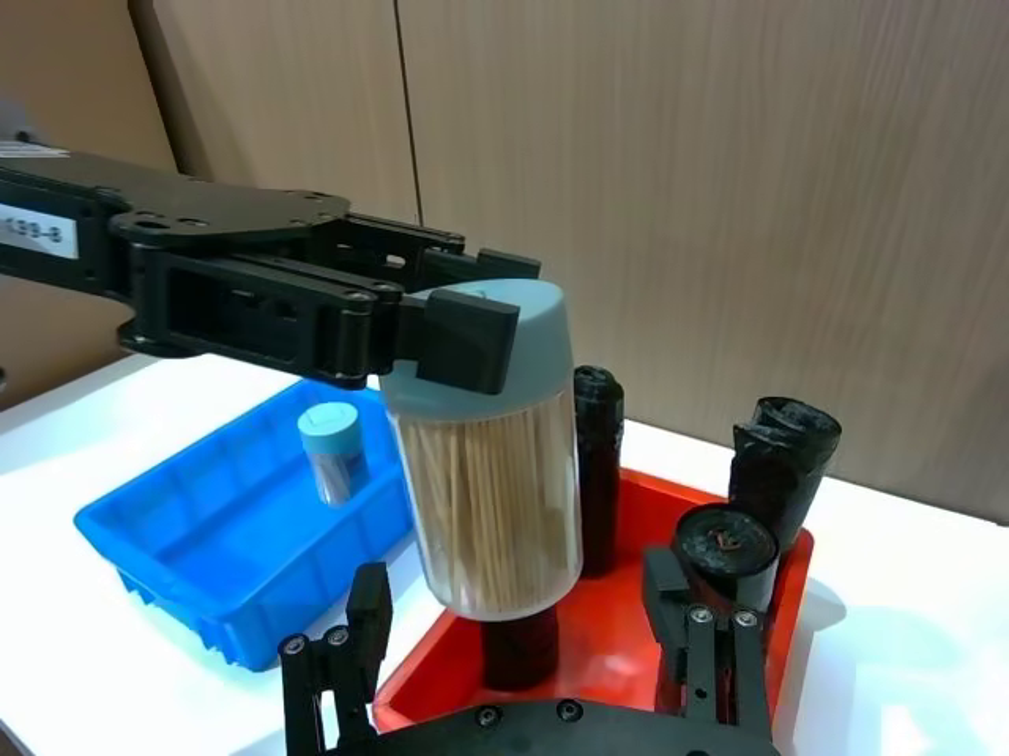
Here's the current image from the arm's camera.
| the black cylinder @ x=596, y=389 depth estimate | 394 millimeters. |
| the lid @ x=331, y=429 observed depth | 501 millimeters. |
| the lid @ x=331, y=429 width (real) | 49 millimeters. |
